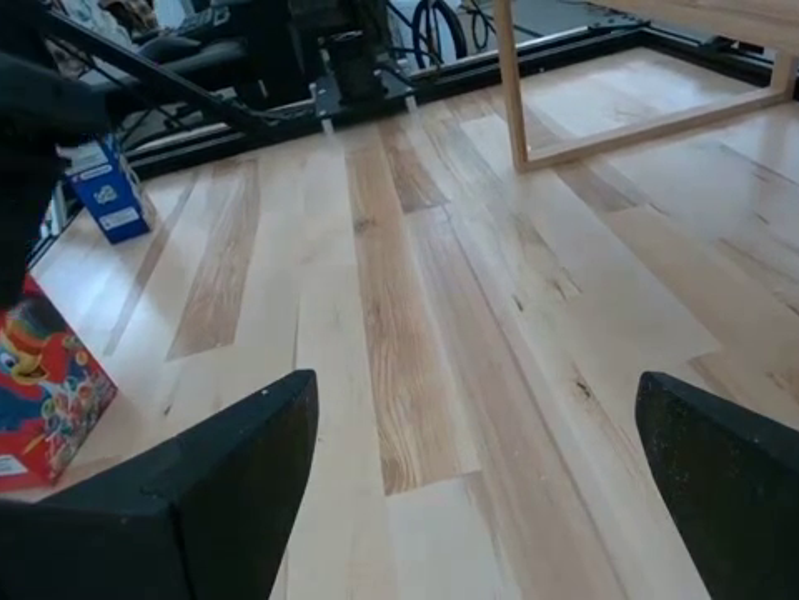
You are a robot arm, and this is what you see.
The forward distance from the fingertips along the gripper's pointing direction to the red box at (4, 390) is 136 millimeters.
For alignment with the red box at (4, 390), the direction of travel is left.
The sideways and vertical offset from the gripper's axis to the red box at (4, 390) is 222 millimeters left and 78 millimeters down.
